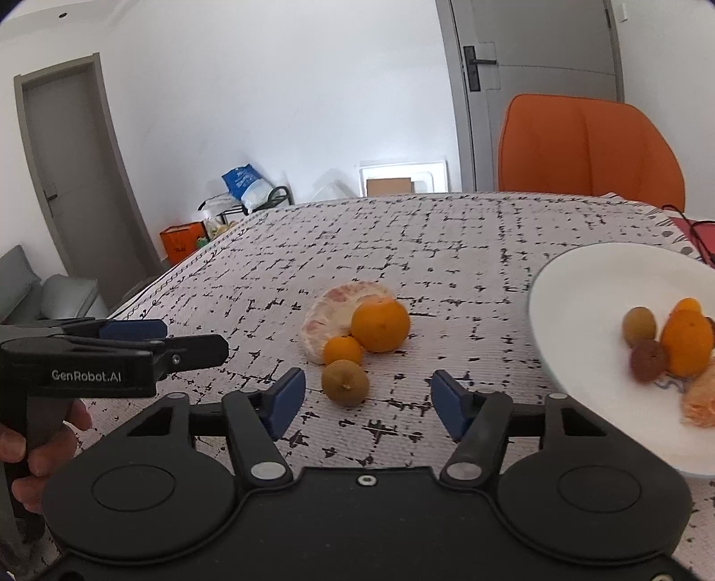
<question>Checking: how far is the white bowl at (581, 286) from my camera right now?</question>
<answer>Close to 20 centimeters.</answer>
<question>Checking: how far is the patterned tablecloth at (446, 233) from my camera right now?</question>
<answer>Close to 36 centimeters.</answer>
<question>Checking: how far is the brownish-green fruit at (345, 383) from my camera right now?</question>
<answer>Close to 18 centimeters.</answer>
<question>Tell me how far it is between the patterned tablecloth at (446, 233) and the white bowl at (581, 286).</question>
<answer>About 18 centimeters.</answer>
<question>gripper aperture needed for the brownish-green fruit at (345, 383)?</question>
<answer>Roughly 3 centimeters.</answer>
